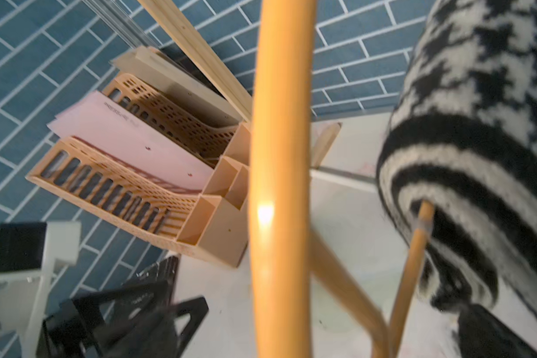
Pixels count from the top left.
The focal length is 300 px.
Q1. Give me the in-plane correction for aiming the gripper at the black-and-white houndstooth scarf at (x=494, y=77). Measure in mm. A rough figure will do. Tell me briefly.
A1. 73 mm right and 59 mm up in the gripper's frame.

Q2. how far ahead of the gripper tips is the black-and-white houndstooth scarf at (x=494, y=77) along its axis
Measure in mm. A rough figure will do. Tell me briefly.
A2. About 56 mm along the axis.

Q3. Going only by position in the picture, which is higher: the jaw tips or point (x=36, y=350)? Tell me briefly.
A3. In the picture, the jaw tips appear higher than point (x=36, y=350).

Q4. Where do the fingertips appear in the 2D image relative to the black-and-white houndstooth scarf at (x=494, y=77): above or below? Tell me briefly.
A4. The fingertips appear below the black-and-white houndstooth scarf at (x=494, y=77) in the 2D image.

